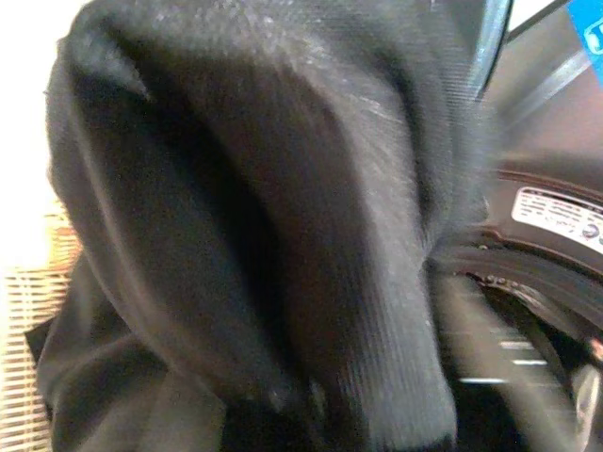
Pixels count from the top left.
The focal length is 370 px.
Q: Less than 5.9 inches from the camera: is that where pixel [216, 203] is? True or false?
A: True
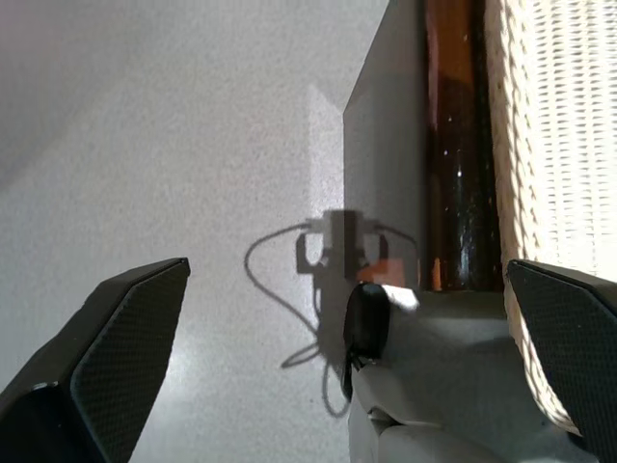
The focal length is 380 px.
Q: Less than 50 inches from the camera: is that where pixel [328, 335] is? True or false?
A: True
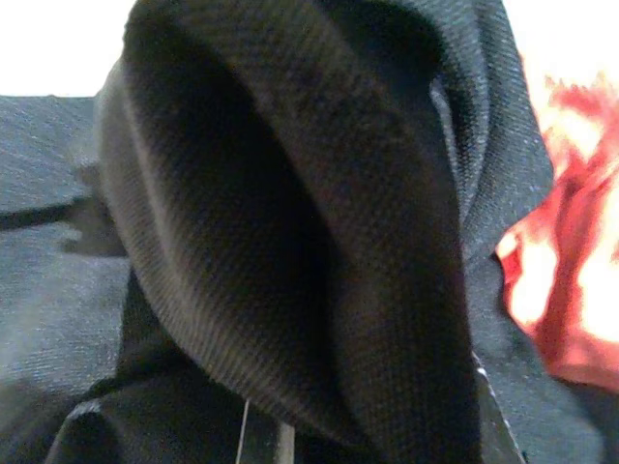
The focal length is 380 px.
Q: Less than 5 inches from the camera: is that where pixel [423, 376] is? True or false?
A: True
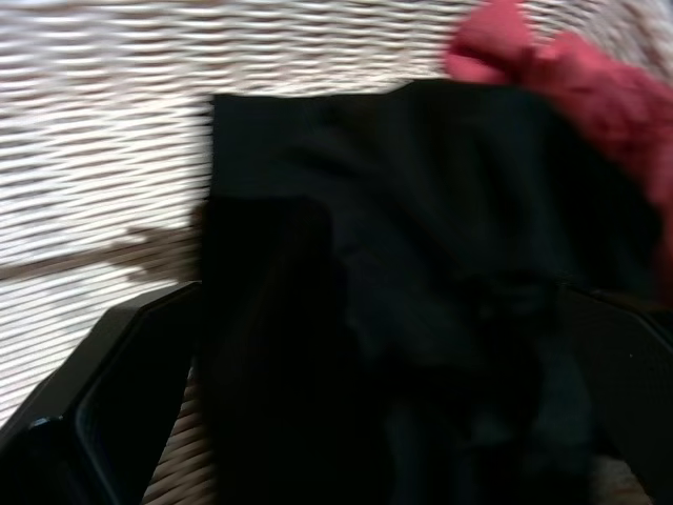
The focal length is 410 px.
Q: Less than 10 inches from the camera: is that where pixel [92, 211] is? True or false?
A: True
